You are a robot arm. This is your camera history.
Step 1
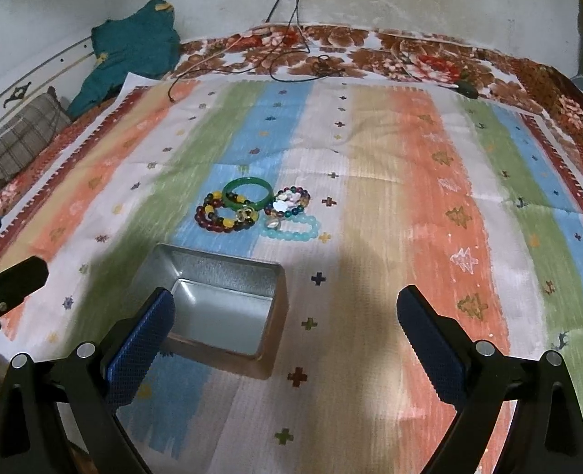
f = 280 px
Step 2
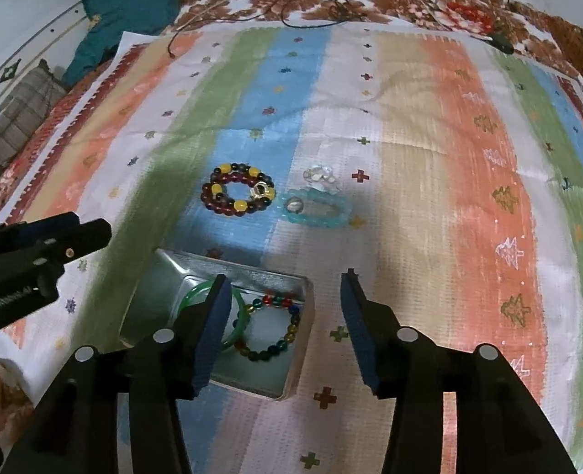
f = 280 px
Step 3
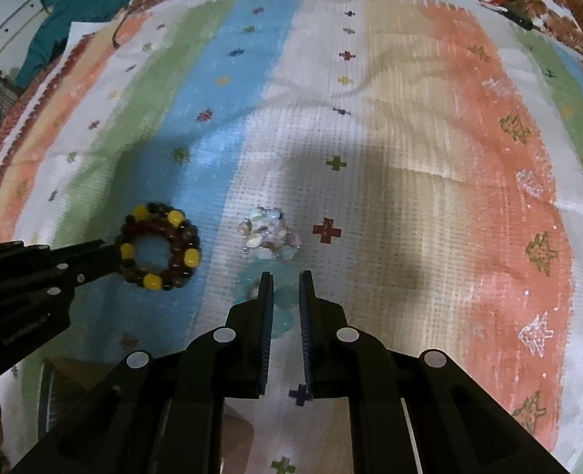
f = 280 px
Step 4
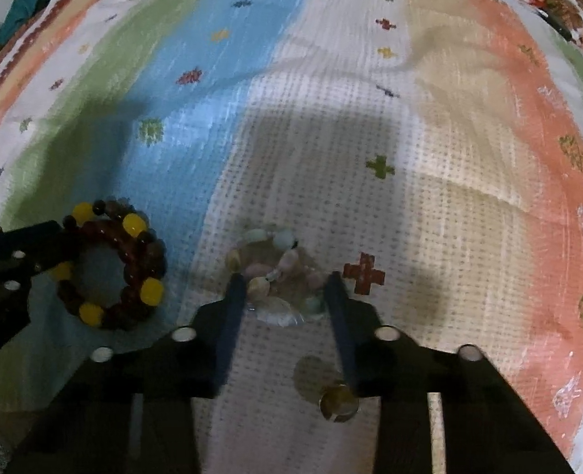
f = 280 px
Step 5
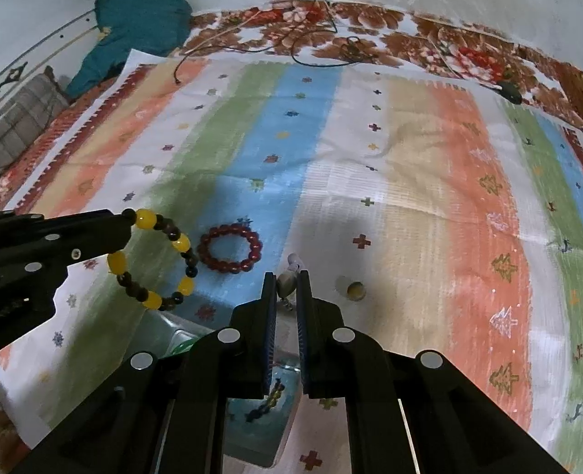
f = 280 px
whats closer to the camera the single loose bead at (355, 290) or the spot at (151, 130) The single loose bead at (355, 290) is in front.
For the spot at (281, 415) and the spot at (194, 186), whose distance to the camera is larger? The farther one is the spot at (194, 186).
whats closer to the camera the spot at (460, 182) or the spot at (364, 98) I'd say the spot at (460, 182).
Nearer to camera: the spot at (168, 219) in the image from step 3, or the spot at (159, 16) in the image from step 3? It looks like the spot at (168, 219) in the image from step 3 is nearer.
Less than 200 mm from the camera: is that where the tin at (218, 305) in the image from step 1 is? no
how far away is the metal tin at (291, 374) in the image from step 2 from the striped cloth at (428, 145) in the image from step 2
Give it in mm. Straight line: 307 mm.
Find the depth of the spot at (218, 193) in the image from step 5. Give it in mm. I'd say 364 mm.
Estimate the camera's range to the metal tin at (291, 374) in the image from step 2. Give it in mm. About 174 mm.
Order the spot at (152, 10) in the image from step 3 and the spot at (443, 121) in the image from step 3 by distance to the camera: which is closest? The spot at (443, 121) in the image from step 3, I think.
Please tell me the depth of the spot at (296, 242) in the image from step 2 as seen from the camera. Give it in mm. Roughly 288 mm.
